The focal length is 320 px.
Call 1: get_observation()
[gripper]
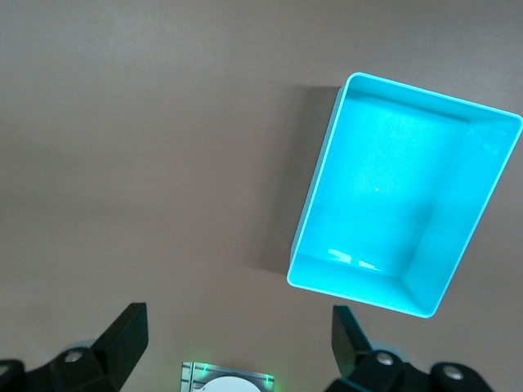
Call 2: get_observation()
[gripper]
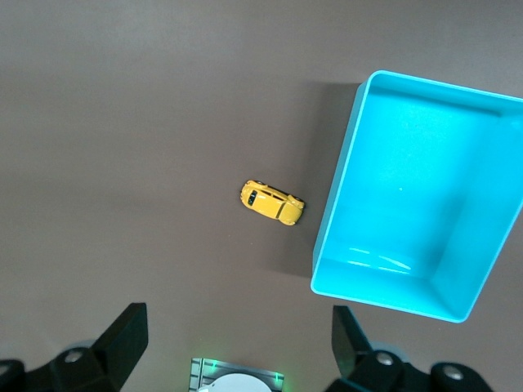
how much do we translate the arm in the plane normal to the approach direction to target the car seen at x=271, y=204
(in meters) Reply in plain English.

Move the gripper 0.027 meters right and 0.009 meters up.

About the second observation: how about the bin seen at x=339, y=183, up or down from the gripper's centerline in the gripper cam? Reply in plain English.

Up, in the image.

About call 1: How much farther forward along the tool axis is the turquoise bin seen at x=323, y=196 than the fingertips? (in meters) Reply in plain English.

Roughly 0.387 meters.

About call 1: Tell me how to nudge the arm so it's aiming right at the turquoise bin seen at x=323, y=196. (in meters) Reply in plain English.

Move 0.118 meters right and 0.016 meters up to align with the turquoise bin seen at x=323, y=196.

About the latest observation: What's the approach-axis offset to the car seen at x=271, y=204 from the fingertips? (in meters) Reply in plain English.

0.348 meters in the pointing direction.

